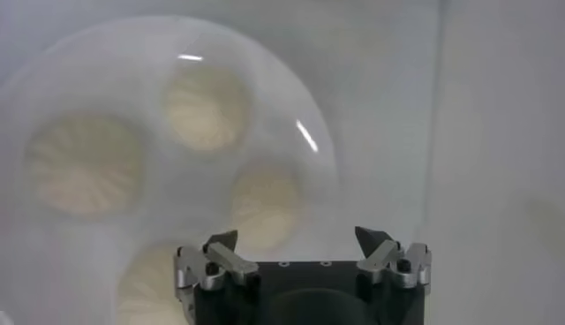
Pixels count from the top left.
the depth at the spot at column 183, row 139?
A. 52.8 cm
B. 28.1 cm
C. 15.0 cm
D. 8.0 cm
B
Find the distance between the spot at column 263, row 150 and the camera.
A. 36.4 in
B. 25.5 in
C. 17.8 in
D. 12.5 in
D
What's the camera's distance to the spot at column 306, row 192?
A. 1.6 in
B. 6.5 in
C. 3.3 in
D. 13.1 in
D
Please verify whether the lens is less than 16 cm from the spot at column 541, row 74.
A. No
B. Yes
A
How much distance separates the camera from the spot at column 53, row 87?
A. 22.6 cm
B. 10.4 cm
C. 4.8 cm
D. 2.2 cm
A
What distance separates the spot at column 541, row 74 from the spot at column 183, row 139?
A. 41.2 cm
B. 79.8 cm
A
